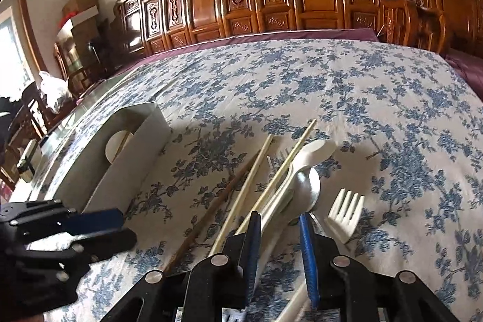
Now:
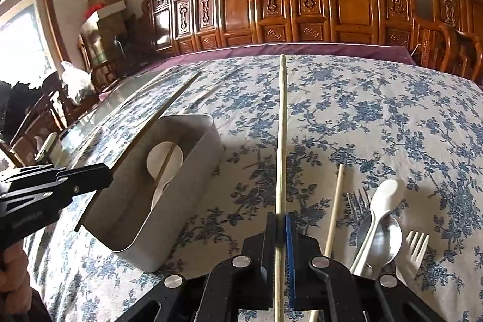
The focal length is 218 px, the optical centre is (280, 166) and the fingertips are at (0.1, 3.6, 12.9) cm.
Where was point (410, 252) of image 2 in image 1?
[335, 211]
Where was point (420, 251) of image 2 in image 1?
[355, 214]
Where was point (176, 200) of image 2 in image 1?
[123, 177]
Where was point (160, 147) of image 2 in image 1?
[117, 135]
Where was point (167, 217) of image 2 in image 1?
[116, 193]
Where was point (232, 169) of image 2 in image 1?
[176, 148]
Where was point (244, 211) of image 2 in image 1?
[180, 183]
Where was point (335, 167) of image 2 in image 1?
[266, 136]
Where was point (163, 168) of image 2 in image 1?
[117, 153]
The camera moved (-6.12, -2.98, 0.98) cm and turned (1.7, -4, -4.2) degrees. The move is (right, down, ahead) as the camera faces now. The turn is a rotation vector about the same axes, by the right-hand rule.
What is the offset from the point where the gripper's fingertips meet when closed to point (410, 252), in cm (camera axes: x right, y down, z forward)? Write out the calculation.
Same point in image 1: (335, 211)
Lens distortion: too large to triangulate
Estimated depth ≈ 15.8 cm
Right of the camera ≈ 11.6 cm
Down from the camera ≈ 7.7 cm
From the fingertips = (right, down, depth) − fingertips = (11.6, 7.7, 15.8) − (0.1, 3.6, 12.9) = (11.5, 4.1, 2.9) cm
If I closed now, would that point be between the fingertips? no
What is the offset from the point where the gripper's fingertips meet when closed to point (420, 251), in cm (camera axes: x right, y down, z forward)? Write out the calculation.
Same point in image 1: (355, 214)
Lens distortion: too large to triangulate
Estimated depth ≈ 15.3 cm
Right of the camera ≈ 12.5 cm
Down from the camera ≈ 7.6 cm
From the fingertips = (right, down, depth) − fingertips = (12.5, 7.6, 15.3) − (0.1, 3.6, 12.9) = (12.4, 4.0, 2.4) cm
If I closed now, would that point be between the fingertips? no
